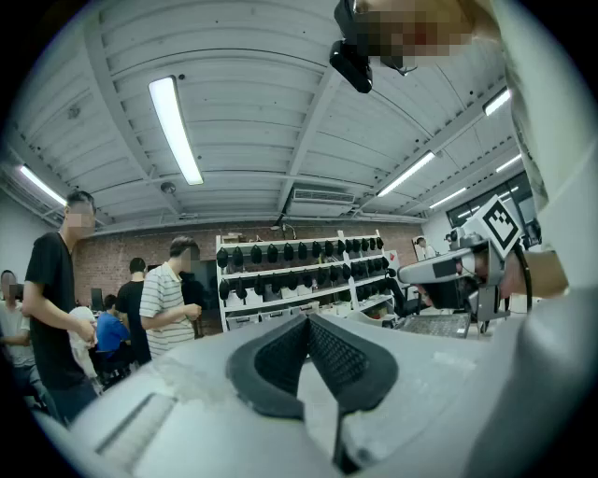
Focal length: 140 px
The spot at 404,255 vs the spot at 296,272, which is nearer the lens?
The spot at 296,272.
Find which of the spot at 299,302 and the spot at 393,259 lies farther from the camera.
The spot at 393,259.
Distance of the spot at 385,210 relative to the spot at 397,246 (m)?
1.14 m.
